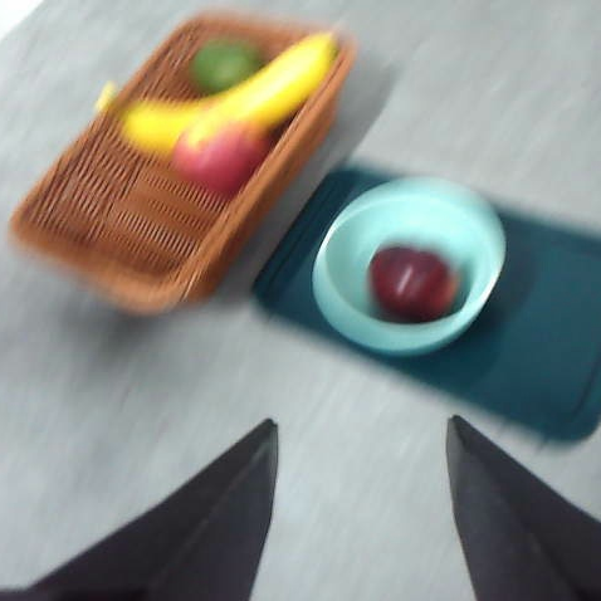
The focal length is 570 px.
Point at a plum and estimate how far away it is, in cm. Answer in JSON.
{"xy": [415, 286], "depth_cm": 36.0}
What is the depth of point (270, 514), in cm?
11.5
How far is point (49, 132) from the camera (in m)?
0.61
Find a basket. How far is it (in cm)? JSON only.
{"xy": [152, 239], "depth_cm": 49.5}
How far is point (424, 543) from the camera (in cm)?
34.2
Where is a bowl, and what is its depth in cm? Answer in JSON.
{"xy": [434, 214], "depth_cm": 40.0}
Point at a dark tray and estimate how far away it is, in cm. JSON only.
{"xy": [538, 361], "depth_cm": 37.8}
